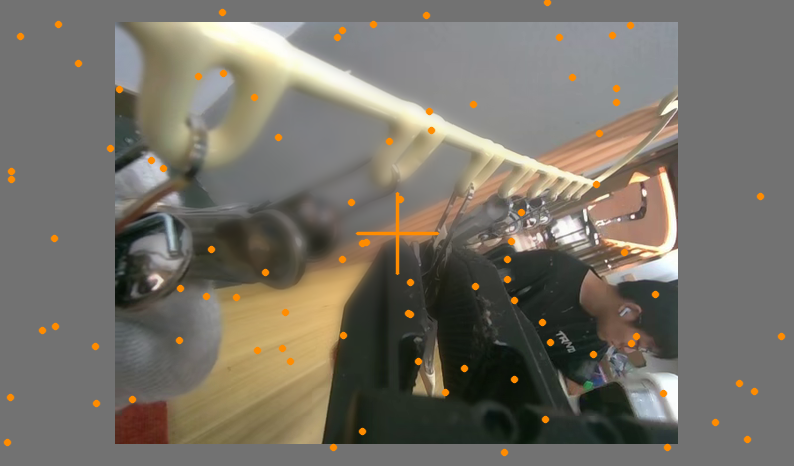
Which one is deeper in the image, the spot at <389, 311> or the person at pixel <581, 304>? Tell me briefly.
I think the person at pixel <581, 304>.
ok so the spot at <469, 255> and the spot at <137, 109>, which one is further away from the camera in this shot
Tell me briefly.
The spot at <469, 255> is further.
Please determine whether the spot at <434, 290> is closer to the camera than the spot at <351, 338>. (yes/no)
No
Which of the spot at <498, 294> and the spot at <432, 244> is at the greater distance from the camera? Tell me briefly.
It would be the spot at <432, 244>.
